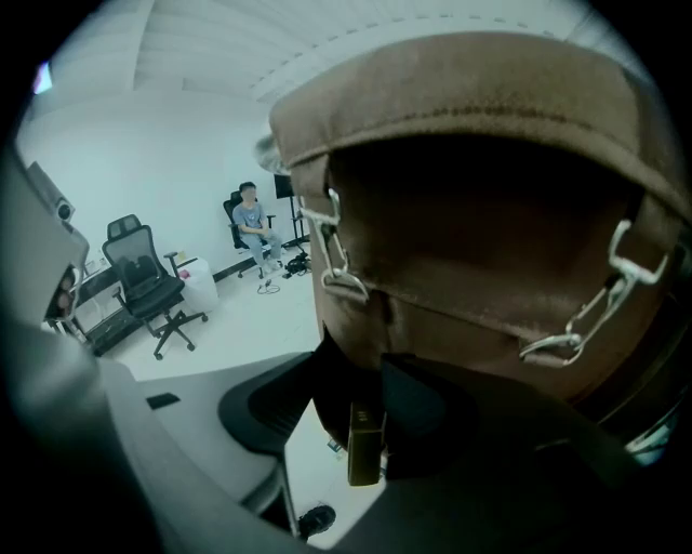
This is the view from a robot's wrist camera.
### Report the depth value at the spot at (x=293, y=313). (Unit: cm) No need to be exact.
160 centimetres

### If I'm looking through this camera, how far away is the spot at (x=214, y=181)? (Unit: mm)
1765 millimetres

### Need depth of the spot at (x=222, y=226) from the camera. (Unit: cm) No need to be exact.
204 centimetres

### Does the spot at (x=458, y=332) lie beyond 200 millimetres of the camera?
no

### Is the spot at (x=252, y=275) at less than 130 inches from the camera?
yes

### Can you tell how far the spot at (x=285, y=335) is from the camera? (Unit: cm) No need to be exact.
135 centimetres

